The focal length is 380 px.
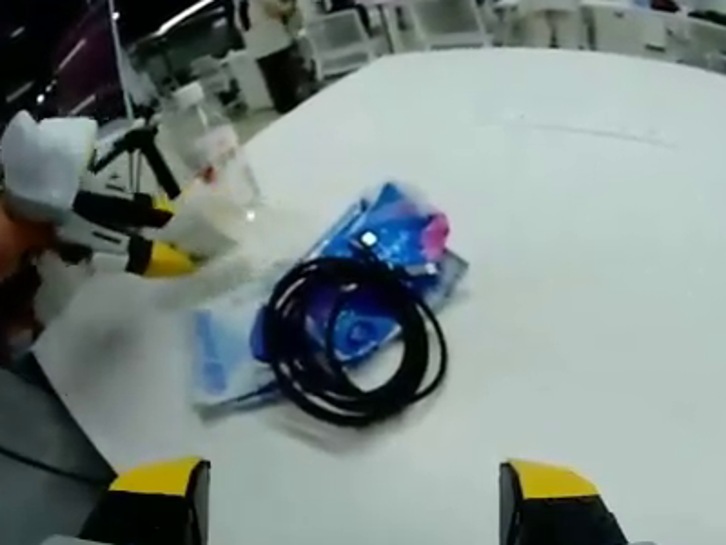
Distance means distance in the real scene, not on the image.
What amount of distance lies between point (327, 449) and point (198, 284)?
24.3 centimetres

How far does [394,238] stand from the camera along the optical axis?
0.963ft

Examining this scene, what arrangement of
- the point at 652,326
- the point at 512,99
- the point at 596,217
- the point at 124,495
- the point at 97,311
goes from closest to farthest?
the point at 124,495 → the point at 652,326 → the point at 596,217 → the point at 97,311 → the point at 512,99

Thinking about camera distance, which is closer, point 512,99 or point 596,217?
point 596,217

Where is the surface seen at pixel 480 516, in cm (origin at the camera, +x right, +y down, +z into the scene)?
(6.1, 12.3, 16.0)

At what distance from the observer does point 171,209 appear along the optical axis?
340mm

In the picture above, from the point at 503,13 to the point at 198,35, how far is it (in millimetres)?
3364

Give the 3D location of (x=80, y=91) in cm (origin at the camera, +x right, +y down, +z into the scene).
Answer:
(-53.0, -35.1, 52.5)

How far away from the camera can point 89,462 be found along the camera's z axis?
243mm

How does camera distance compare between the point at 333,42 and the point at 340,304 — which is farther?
the point at 333,42

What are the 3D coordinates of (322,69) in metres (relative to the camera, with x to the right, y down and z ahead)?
(-0.307, -1.613, 2.747)

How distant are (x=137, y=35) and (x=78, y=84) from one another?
4.505m

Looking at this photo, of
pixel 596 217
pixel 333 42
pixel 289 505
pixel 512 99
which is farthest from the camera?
pixel 333 42

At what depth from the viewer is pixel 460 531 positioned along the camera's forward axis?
15.7 cm

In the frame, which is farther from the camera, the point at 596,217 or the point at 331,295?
the point at 596,217

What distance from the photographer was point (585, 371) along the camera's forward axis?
0.664ft

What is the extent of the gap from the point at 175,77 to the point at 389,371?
489.7 cm

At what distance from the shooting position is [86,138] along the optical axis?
0.218 metres

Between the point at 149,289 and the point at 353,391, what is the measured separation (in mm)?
309

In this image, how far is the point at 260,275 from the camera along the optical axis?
0.359 meters

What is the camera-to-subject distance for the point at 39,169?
7.59 inches

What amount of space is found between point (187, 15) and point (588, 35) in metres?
4.198

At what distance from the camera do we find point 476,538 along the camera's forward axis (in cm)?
15.1
